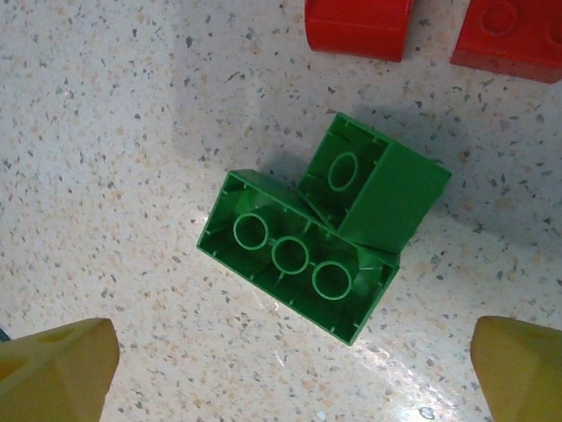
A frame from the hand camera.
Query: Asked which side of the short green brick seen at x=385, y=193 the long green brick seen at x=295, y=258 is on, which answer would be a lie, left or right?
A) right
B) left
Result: A)
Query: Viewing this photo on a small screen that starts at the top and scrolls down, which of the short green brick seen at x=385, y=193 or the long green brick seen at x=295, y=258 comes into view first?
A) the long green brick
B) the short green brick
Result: B)
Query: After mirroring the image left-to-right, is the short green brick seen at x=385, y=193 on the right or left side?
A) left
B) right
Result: A)
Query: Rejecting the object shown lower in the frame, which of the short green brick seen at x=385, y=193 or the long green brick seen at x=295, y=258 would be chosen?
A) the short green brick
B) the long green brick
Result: A)
